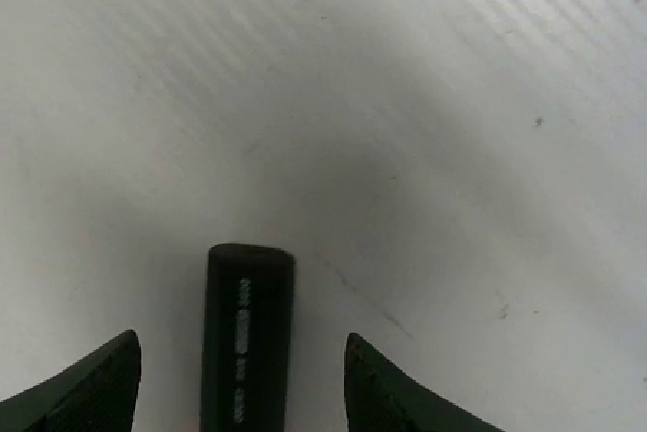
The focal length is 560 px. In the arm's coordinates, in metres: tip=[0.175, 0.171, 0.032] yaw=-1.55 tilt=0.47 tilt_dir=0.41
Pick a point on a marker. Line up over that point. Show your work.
Marker: pixel (247, 320)
Going straight down, the gripper lands at: (246, 334)
Error right in the picture ≈ 0.000 m
Error up in the picture ≈ 0.004 m
Picture right, in the arm's axes = (cos(yaw), sin(yaw)) = (cos(-1.55), sin(-1.55)) = (0.021, -1.000)
Picture up, in the arm's axes = (-sin(yaw), cos(yaw)) = (1.000, 0.021)
Move = error right * picture right + error up * picture up = 0.000 * (0.021, -1.000) + 0.004 * (1.000, 0.021) = (0.004, 0.000) m
Target = tip + move = (0.175, 0.171) + (0.004, 0.000) = (0.179, 0.171) m
Distance to move = sqrt(0.004^2 + 0.000^2) = 0.004 m
Lined up before moving (within 0.02 m)? 0.004 < 0.02, so yes
